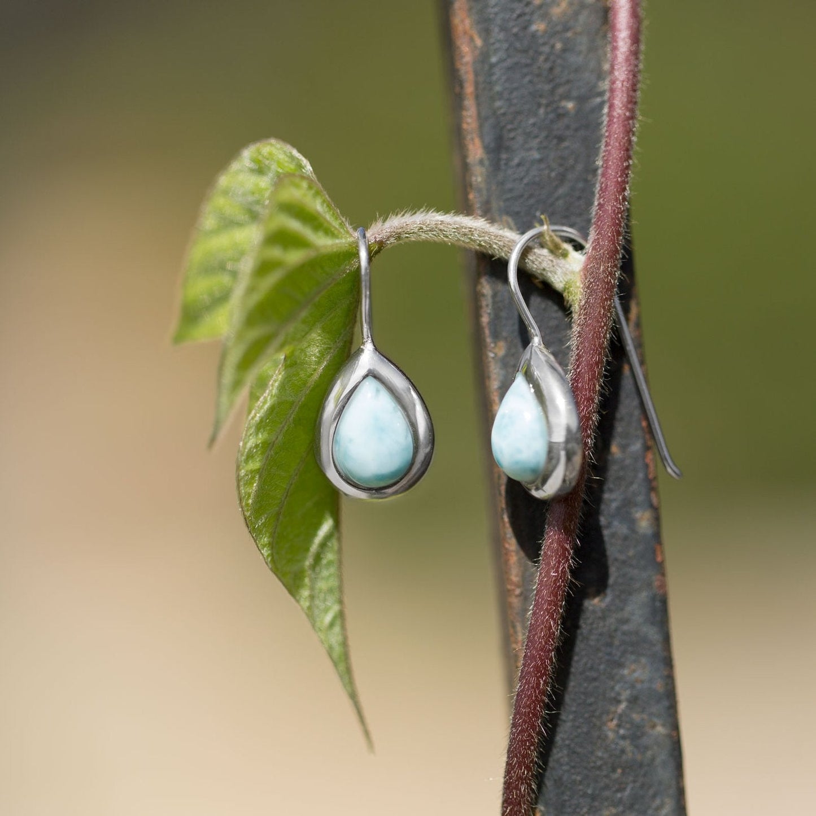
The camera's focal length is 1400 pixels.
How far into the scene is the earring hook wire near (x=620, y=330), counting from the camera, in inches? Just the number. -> 5.2
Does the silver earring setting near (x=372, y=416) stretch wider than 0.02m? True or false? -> false
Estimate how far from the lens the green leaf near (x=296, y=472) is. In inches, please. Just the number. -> 5.2
